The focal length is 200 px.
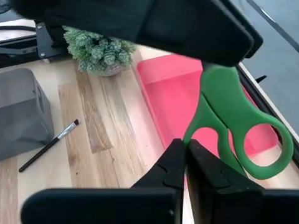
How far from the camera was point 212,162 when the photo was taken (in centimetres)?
7.6

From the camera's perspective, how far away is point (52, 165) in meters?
0.386

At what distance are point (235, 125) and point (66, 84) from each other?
0.461 meters

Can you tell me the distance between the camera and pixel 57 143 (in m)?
0.410

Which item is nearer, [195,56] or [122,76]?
[195,56]

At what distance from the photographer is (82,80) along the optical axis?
490 mm

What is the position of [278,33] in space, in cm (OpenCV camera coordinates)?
(126.4, -76.5, 187.3)

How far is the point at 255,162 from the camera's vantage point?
14.67 inches

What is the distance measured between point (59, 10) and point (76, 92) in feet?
1.375

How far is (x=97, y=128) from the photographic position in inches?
16.71

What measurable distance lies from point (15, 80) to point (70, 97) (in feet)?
0.350

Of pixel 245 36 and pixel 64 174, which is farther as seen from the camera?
pixel 64 174

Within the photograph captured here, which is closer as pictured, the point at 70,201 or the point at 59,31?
the point at 70,201

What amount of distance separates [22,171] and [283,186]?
0.475m

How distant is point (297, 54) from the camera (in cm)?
172.4

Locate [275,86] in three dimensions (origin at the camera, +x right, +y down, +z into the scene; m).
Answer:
(1.004, -0.201, 1.528)

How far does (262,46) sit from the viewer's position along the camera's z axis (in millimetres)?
1777
